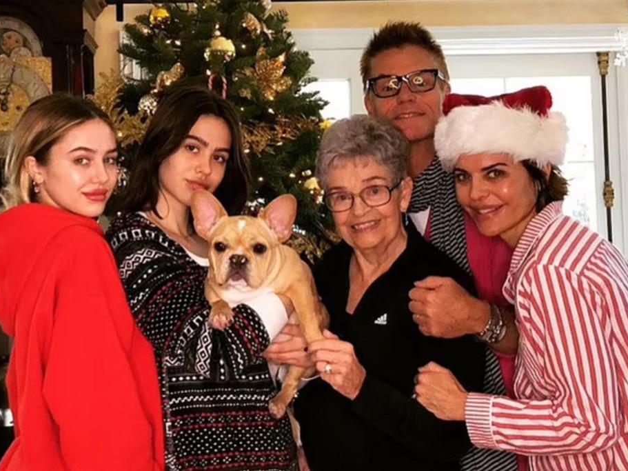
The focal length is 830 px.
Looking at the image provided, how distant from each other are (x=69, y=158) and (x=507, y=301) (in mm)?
1092

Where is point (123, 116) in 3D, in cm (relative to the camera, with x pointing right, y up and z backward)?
(-75, 47, -324)

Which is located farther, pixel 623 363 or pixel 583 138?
pixel 583 138

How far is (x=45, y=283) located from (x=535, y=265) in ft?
3.15

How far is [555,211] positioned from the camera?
5.93ft

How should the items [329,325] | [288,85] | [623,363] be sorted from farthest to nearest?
[288,85] → [329,325] → [623,363]

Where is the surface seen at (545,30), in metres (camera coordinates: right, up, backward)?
(1.24, 1.09, -4.42)

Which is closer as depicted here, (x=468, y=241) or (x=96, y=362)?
(x=96, y=362)

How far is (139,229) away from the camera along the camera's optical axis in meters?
1.78

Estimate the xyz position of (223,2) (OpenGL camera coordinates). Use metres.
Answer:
(-0.37, 0.96, -3.40)

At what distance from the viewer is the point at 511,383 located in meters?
1.96

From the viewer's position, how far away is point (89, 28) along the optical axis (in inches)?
155

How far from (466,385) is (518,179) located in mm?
473

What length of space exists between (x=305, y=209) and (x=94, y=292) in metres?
1.69

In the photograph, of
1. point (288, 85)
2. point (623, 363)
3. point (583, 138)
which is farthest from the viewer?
point (583, 138)

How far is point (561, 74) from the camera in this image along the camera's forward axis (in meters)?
4.69

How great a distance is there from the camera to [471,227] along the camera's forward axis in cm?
213

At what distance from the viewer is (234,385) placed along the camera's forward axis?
1.75 m

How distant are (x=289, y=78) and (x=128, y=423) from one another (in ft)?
6.70

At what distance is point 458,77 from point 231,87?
6.07 feet

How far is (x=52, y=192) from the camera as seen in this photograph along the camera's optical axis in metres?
1.80

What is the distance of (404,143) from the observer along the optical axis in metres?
1.95
